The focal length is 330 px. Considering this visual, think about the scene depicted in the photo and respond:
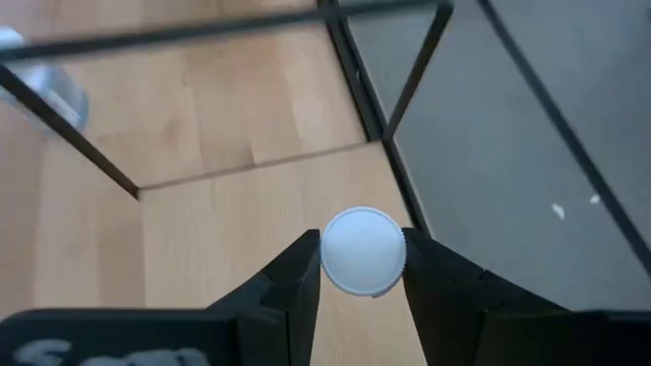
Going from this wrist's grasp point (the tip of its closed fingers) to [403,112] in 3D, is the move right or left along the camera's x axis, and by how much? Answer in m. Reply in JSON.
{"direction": "right", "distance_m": 0.042}

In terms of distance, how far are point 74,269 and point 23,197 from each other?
0.282 ft

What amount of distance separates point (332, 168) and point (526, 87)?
4.140 ft

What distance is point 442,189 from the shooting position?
3.310 feet

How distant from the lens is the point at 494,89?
1.208 metres

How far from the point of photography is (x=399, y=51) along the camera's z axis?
119.1 cm

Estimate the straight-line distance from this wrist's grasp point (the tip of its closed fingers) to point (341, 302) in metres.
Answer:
0.132

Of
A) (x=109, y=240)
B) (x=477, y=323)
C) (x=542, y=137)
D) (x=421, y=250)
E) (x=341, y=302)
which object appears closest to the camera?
(x=477, y=323)

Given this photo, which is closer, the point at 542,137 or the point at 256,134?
the point at 256,134

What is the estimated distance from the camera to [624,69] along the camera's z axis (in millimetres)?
1294

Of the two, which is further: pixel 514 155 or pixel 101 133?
pixel 514 155

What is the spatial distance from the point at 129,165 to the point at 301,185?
0.171m

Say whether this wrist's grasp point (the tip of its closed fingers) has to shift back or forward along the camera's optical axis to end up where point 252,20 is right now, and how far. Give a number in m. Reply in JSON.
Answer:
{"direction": "forward", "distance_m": 0.035}

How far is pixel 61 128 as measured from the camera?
165 mm

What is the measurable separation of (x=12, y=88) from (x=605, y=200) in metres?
1.377

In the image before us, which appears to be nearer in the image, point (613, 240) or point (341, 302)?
point (341, 302)

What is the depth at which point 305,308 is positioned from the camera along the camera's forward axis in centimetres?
7.4

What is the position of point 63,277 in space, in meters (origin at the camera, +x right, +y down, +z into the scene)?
(-0.212, 0.073, 0.263)

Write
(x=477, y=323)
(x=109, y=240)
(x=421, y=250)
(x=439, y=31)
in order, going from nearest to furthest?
(x=477, y=323)
(x=421, y=250)
(x=439, y=31)
(x=109, y=240)

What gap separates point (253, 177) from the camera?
0.847 feet

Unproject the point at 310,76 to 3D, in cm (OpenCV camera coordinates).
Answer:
(-1.8, -11.9, 35.9)

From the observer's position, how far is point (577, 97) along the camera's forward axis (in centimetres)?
122.5

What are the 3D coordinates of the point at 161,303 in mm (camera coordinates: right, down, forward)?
(-111, 79, 219)

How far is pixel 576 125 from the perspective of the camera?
3.840ft

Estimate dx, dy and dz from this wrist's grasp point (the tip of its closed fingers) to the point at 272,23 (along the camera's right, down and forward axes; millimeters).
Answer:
(-35, -91, 37)

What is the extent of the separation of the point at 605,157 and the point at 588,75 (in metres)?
0.364

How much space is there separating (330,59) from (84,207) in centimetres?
28.2
